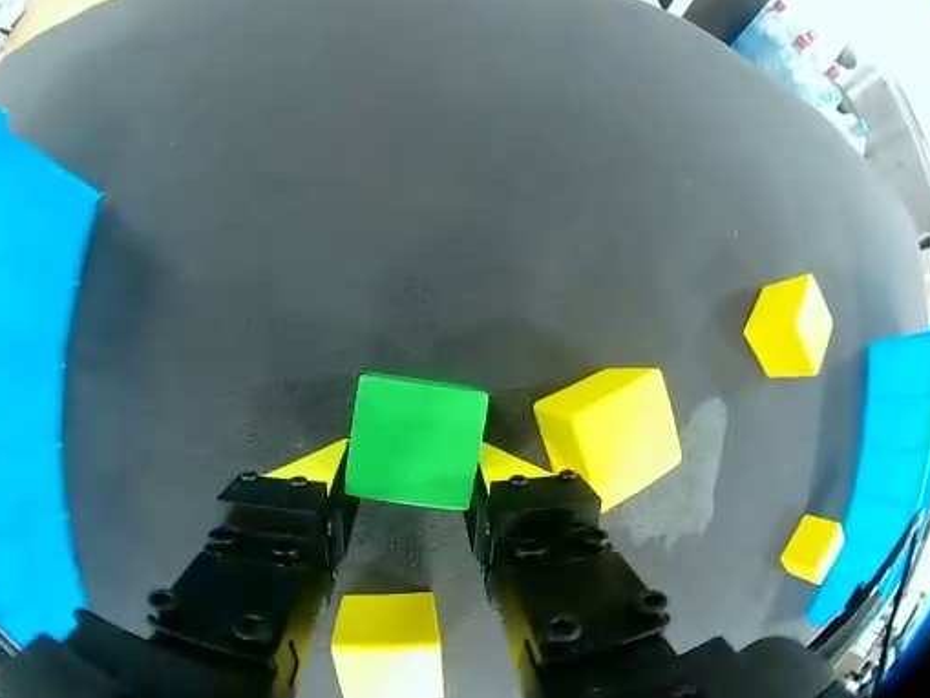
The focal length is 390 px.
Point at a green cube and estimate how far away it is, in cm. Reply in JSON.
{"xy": [415, 443], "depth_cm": 8.9}
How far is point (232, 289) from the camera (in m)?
0.111
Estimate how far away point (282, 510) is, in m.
0.075
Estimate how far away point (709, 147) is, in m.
0.127
